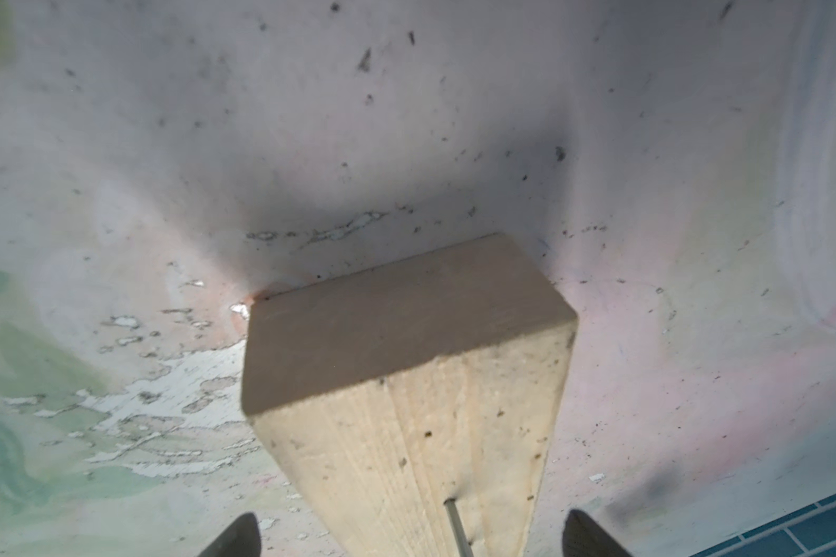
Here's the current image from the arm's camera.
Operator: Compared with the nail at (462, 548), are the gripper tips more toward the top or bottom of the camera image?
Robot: top
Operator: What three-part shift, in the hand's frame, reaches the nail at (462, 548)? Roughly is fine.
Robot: right by 2 cm, then down by 4 cm, then forward by 2 cm
